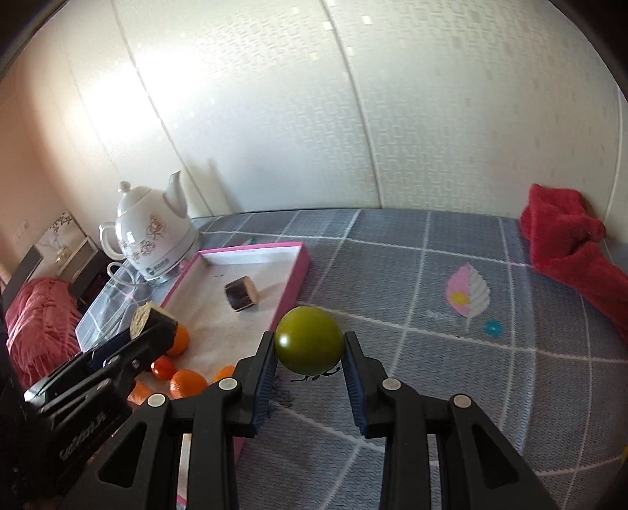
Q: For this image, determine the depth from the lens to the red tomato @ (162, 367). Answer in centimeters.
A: 21.9 cm
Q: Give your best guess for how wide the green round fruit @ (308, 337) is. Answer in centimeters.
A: 3.2 cm
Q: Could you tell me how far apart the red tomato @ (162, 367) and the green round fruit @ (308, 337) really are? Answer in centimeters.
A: 21.7 cm
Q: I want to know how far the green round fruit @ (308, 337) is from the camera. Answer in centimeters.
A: 9.9 cm
